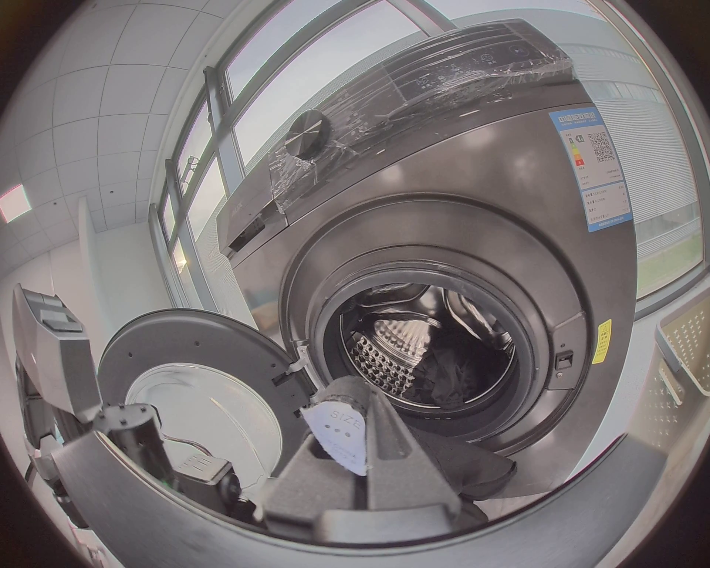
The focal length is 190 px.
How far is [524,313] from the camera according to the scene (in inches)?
6.00

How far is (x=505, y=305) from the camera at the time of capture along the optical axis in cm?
16.0

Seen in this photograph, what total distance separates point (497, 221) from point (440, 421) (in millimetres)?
346

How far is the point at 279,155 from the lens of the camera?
21.8cm

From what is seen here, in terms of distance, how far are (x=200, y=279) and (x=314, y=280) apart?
2706 millimetres

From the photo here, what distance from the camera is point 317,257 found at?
0.808ft

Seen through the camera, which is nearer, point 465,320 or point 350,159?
point 350,159

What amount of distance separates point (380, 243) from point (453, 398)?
1.031ft

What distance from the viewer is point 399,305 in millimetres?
530

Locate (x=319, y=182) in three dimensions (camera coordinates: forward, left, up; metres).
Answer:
(0.198, 0.040, 0.113)

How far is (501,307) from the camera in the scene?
0.525ft

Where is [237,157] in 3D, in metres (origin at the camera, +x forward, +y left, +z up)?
(1.160, 0.900, 0.961)

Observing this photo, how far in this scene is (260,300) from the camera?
1.100 feet

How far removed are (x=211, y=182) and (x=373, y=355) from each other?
6.695ft

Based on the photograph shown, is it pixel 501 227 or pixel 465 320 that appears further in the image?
pixel 465 320

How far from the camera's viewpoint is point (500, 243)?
14.6 cm
